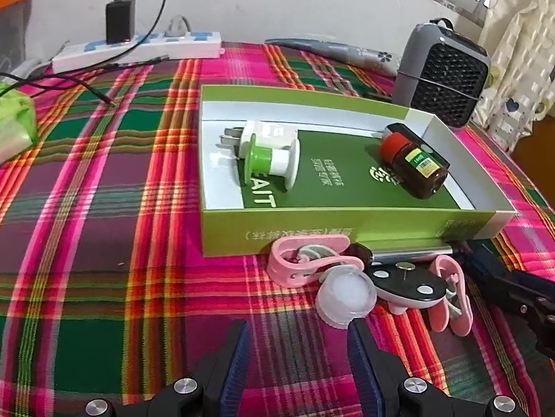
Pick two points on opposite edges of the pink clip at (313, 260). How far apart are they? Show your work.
True size ≈ 2.3 cm
Edges: (307, 236), (318, 278)
Size in the image = √((318 − 307)² + (278 − 236)²) = 43 px
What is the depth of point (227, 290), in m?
0.147
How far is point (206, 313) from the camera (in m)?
0.137
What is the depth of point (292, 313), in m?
0.148
